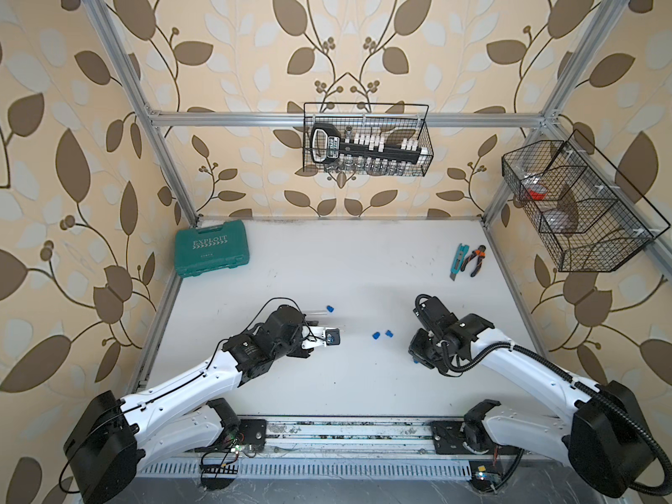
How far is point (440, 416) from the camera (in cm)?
78.6
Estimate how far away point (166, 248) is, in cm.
107.1
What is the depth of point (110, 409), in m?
0.43
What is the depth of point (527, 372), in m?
0.49
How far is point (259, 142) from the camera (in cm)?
100.7
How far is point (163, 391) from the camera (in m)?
0.47
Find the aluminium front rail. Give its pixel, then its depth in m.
(294, 437), 0.766 m
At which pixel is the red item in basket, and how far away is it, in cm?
(537, 192), 82.0 cm
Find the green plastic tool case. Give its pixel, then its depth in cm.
(202, 249), 107.4 cm
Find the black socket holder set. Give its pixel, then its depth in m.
(326, 145), 0.863 m
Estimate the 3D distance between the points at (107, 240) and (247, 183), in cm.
50.3
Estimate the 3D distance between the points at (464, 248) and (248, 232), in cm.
81.3
